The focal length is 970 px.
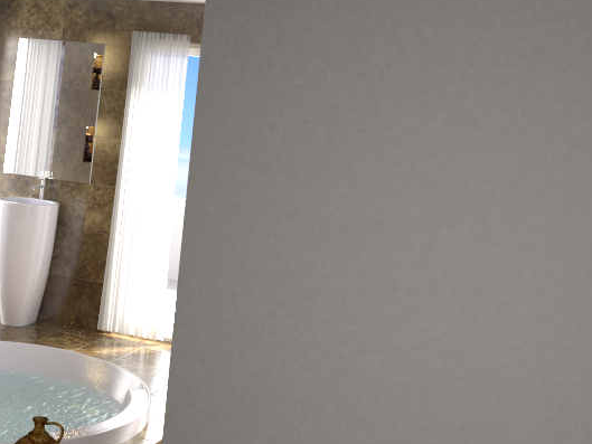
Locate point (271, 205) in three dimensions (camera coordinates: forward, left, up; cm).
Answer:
(303, 8, 5)

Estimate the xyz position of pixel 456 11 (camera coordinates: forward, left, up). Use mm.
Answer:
(2828, -474, 610)

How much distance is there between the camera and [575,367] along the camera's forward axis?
283 centimetres

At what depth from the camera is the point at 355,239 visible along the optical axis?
297 centimetres

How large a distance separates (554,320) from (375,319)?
49 centimetres

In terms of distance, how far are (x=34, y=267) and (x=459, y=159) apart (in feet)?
16.4

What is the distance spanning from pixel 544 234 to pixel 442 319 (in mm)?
375

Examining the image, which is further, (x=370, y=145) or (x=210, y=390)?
(x=210, y=390)

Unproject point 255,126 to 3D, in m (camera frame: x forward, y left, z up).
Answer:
(3.02, 0.12, 0.29)

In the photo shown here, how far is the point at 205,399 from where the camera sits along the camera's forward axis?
3137 millimetres

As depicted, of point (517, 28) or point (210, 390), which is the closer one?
point (517, 28)

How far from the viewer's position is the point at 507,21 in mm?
2793

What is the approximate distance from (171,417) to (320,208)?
80cm

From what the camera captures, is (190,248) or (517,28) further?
(190,248)

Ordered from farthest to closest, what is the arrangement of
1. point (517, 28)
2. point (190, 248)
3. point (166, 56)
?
point (166, 56) → point (190, 248) → point (517, 28)

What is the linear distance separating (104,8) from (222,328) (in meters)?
4.77

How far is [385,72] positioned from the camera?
290 cm

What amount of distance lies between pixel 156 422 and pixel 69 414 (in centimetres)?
48

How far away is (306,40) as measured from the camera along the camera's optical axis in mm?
2959

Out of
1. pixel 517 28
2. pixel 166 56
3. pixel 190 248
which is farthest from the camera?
pixel 166 56

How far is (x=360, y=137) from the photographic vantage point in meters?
2.94

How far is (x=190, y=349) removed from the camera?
314 centimetres

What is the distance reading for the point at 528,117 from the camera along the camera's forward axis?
2804mm
